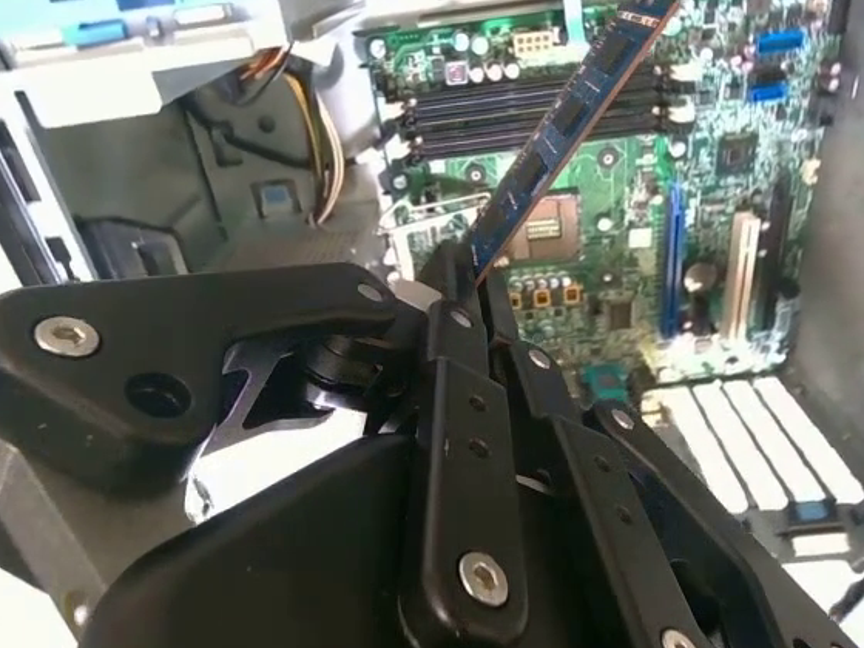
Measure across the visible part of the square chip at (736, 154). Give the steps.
Actual span ~ 2.2 cm
Edge pixels: (716, 154), (755, 154)
Span in pixels = 755 - 716 = 39 px
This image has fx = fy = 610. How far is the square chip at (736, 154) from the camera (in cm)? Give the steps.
Depth = focal length * actual span / span in pixels = 610 * 2.2 / 39 = 34.4 cm
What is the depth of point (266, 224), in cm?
36.6
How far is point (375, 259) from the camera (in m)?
0.334
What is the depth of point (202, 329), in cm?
8.2
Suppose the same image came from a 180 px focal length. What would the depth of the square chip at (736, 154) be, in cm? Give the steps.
Depth = focal length * actual span / span in pixels = 180 * 2.2 / 39 = 10.2 cm
